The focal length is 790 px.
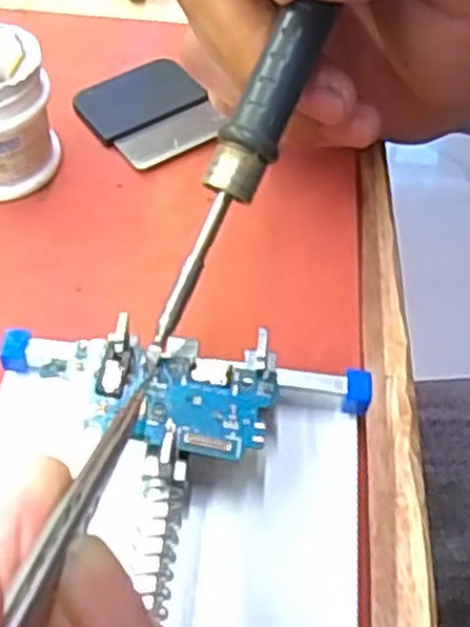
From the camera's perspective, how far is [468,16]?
17.9cm

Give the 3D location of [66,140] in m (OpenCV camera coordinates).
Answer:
(-0.052, -0.053, 0.235)

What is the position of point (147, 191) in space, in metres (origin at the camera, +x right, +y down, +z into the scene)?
(-0.026, -0.036, 0.227)

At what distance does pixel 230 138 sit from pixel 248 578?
88mm

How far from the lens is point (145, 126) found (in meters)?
0.239

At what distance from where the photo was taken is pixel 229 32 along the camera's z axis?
7.01 inches

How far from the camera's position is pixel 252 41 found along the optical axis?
0.177 m

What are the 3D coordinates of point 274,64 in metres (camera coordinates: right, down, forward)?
(0.009, -0.054, 0.166)

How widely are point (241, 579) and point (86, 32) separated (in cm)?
19.2

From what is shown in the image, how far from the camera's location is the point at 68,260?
211 mm

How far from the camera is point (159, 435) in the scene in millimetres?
166

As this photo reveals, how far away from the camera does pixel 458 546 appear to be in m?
0.312

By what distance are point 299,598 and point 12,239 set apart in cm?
11.4

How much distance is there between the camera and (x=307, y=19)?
16.5 cm

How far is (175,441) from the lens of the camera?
16.5cm

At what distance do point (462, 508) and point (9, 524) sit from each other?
0.233 meters
